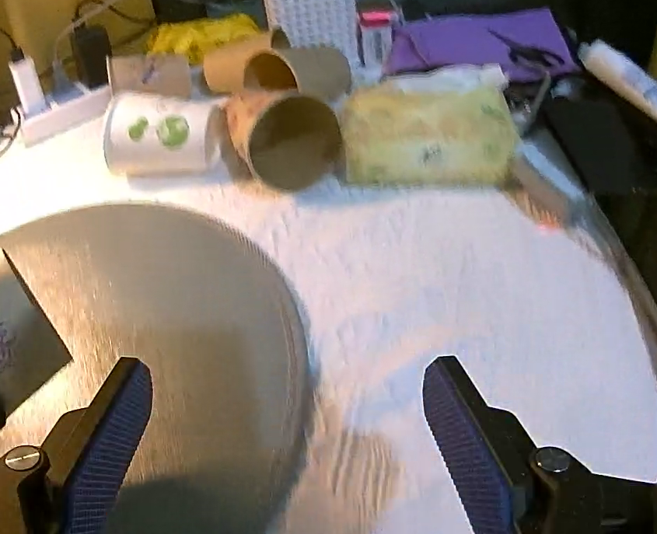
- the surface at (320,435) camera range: 20.2 centimetres
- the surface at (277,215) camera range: 31.6 centimetres
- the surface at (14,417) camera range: 20.0 centimetres
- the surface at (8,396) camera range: 12.6 centimetres
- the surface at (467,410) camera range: 9.6 centimetres
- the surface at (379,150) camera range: 30.9 centimetres
